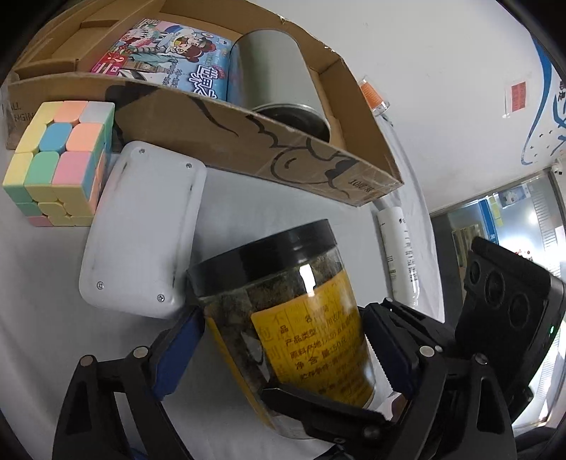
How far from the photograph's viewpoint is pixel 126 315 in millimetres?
100

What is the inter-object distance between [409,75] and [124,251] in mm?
902

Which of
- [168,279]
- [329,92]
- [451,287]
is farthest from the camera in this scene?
[451,287]

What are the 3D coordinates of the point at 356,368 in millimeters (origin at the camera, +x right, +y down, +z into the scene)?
(36, 62, 92)

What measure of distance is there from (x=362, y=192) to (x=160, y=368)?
255 mm

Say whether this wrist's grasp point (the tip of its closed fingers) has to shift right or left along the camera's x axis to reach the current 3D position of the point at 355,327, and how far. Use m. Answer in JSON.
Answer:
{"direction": "right", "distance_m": 0.035}

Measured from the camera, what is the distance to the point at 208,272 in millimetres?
91

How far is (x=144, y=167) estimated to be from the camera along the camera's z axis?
116mm

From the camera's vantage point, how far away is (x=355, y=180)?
217mm

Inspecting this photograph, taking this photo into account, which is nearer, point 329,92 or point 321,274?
point 321,274

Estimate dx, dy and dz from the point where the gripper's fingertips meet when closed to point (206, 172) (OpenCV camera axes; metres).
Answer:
(-0.056, -0.086, 0.015)

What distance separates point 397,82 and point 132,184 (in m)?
0.860

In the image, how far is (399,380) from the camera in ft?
0.208

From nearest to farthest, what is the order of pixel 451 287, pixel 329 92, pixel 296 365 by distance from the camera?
pixel 296 365
pixel 329 92
pixel 451 287

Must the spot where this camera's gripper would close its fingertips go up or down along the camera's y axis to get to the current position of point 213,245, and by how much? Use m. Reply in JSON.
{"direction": "up", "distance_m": 0.034}

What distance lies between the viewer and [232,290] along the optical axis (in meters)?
0.086

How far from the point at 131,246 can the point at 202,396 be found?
0.105 metres

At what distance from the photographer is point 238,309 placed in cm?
8.6

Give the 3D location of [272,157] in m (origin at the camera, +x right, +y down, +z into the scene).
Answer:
(-0.009, -0.070, 0.168)

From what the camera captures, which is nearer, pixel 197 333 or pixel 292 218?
pixel 197 333

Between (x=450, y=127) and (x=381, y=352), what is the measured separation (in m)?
1.219

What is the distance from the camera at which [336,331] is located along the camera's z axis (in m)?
0.089

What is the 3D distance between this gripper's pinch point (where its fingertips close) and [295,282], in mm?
50

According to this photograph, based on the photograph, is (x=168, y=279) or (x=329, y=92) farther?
(x=329, y=92)

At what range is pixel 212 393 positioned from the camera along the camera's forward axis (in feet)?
0.383

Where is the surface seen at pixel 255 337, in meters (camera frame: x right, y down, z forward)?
(-0.012, 0.039, 0.085)

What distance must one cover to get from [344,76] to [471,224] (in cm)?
256.0
